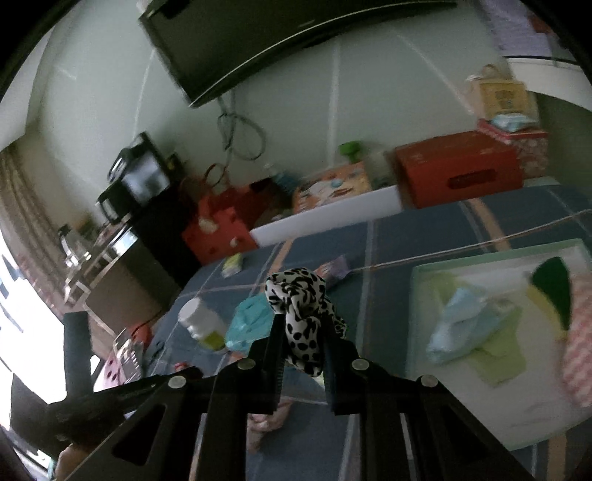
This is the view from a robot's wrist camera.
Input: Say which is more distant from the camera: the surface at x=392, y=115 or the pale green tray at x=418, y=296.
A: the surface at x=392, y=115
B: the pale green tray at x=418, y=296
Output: A
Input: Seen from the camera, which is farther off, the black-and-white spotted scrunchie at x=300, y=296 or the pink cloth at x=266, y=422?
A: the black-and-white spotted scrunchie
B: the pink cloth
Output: B
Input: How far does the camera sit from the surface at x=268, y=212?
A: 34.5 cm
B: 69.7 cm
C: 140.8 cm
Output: B
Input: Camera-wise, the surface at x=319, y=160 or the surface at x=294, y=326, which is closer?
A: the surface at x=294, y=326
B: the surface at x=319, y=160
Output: A
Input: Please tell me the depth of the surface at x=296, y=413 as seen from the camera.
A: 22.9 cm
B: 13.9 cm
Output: A
